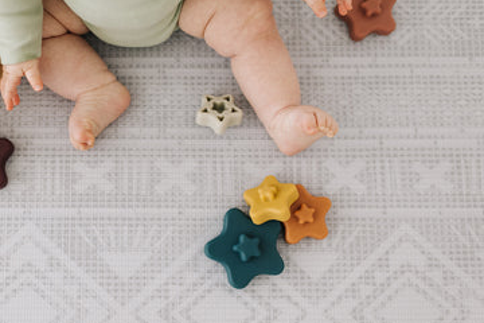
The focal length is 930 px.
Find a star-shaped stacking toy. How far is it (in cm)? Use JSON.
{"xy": [246, 248], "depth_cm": 116.8}
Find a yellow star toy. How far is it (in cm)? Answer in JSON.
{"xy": [270, 201], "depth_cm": 117.6}
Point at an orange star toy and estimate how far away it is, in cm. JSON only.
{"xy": [370, 11], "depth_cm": 122.1}
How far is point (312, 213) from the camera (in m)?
1.19
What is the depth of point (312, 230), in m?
1.19
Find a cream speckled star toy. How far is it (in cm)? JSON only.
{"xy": [218, 113], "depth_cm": 119.8}
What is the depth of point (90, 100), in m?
1.19
